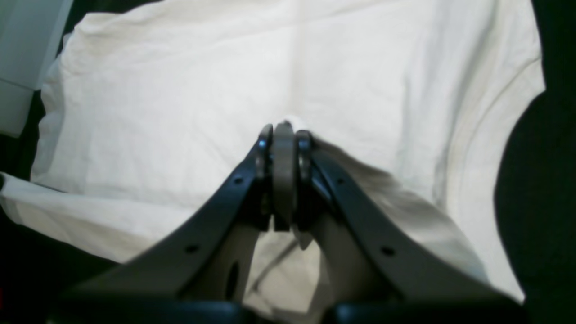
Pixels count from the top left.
Out of the spot at column 500, row 39 and the spot at column 143, row 177, which is closer in? the spot at column 500, row 39
The spot at column 203, row 221 — depth in mm? about 67 mm
How far off is the spot at column 123, row 150 from the spot at column 500, row 39 in mm? about 407 mm
Determine whether the spot at column 373, row 38 is positioned farther from the camera than the spot at column 204, row 157. no
Which of these is closer to the viewer: the spot at column 123, row 150 or the spot at column 519, row 75? the spot at column 519, row 75
